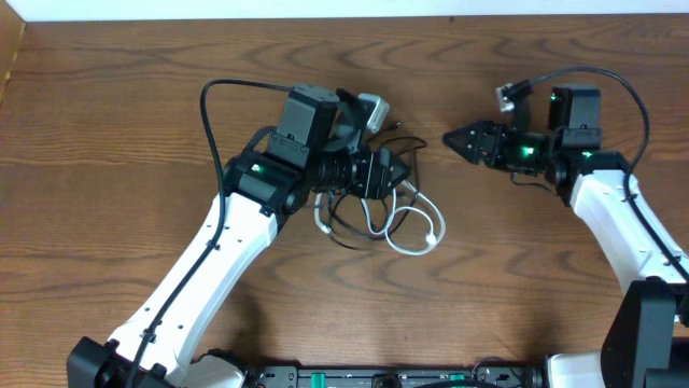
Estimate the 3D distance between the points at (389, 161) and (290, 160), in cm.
14.1
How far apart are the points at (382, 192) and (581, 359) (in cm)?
31.2
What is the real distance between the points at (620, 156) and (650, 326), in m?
0.249
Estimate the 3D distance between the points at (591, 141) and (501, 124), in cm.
12.3
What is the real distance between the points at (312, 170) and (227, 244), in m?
0.156
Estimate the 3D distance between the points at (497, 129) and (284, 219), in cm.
36.0
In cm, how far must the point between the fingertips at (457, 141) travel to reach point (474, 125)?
7.7
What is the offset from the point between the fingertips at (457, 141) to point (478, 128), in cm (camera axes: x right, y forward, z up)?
1.3, -8.4, 1.0
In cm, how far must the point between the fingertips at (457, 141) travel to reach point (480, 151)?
8.7
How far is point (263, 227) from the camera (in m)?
0.482
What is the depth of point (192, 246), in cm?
46.3
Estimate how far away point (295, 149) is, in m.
0.541
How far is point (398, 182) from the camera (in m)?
0.673
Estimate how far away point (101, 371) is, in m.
0.442
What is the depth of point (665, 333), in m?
0.423
